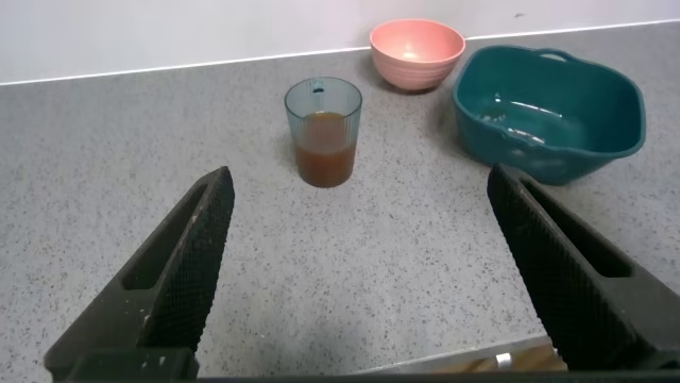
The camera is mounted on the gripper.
Question: Should the camera pan left to bring the basin located at (549, 110) to the centre of the shot?
Answer: no

Question: Would the NumPy slice img[:, :img.shape[1] // 2] include the part of the basin located at (549, 110)?
Answer: no

